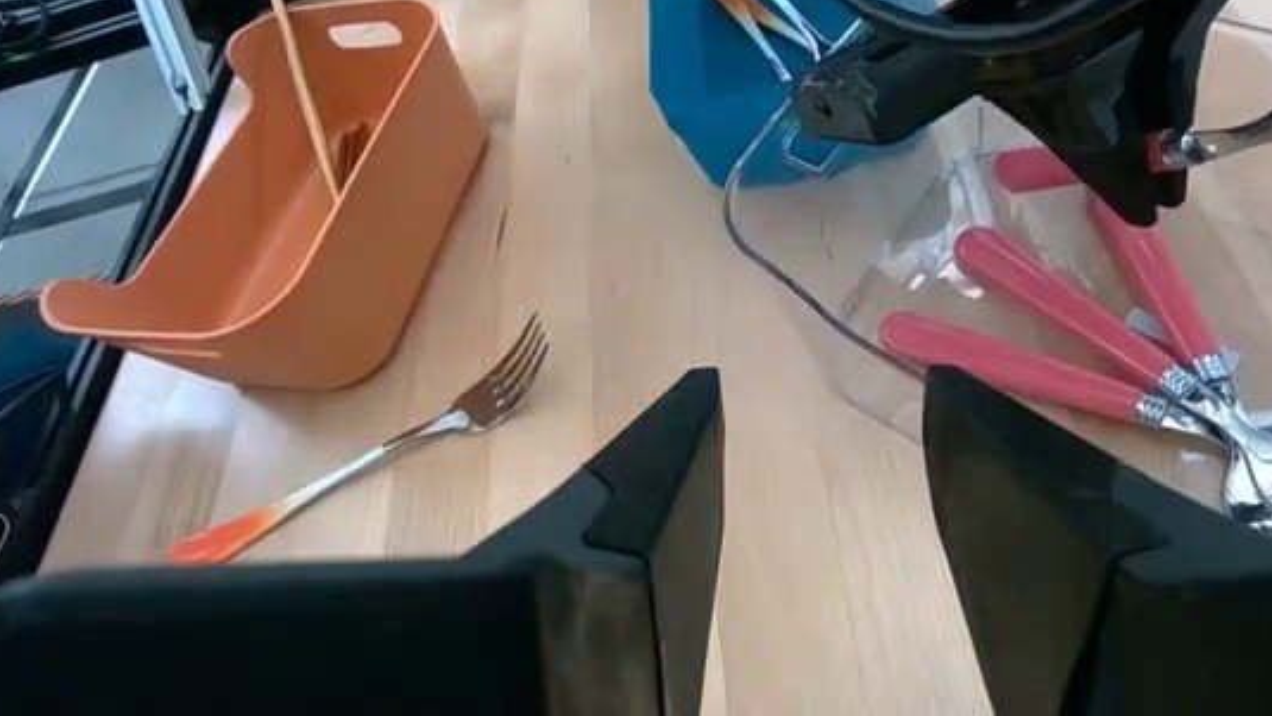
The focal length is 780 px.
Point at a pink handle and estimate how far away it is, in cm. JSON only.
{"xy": [926, 343], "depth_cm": 30.3}
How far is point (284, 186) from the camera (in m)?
0.448
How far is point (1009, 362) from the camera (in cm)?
28.7
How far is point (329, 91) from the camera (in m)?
0.464
